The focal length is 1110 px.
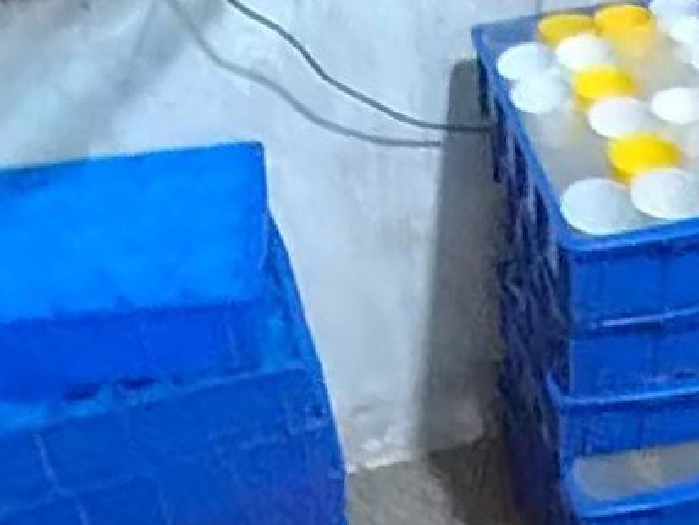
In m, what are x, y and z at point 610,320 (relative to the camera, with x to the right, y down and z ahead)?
(0.240, 0.054, 1.010)

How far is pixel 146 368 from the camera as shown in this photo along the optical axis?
3.719ft

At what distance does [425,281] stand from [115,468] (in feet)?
1.583

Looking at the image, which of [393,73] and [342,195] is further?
[342,195]

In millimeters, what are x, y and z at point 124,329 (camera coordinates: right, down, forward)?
(-215, 63, 1101)

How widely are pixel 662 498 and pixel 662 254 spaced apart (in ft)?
1.001

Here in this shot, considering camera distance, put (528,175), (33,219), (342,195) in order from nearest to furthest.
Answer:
1. (528,175)
2. (33,219)
3. (342,195)

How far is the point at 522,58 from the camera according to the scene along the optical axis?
1118 mm

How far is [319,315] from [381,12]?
47.6 centimetres

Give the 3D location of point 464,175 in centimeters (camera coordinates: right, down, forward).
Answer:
(14.5, -11.0, 138.5)

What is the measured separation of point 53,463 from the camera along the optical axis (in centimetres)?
119.9

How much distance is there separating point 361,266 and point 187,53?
377 millimetres

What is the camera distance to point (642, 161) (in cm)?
97.3

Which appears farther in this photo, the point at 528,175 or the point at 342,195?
the point at 342,195

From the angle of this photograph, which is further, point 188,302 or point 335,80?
point 335,80

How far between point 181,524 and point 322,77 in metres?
0.524

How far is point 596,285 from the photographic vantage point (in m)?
0.982

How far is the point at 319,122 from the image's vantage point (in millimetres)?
1331

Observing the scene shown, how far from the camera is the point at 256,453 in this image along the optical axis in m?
1.237

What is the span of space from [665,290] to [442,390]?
64.4 centimetres

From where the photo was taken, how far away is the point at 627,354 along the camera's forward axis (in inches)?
40.80

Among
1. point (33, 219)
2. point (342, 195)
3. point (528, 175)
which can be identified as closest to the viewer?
point (528, 175)

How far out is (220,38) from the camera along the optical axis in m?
1.255
